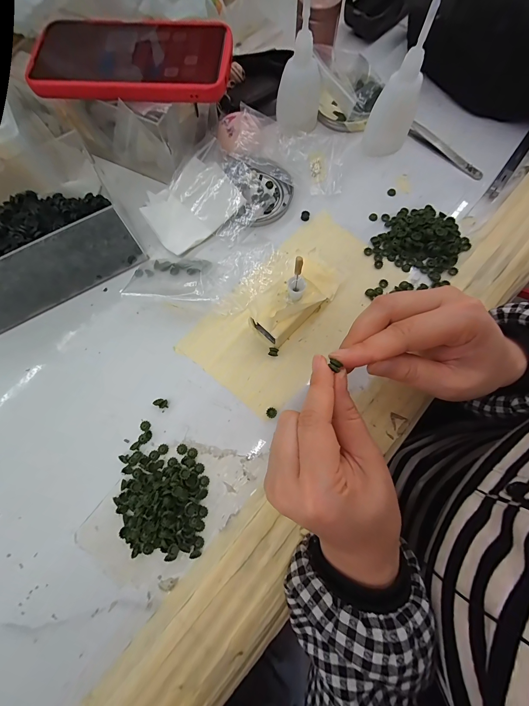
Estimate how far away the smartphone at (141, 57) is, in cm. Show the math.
Opposite edges: (28, 62), (232, 61)
Real span parallel to the image plane ~ 17.4 cm
Span in the image = sqrt((232 - 28)**2 + (62 - 61)**2) = 204 px
Focal length ~ 290 px
Distance = focal length * real span / span in the image = 290 * 17.4 / 204 = 24.7 cm
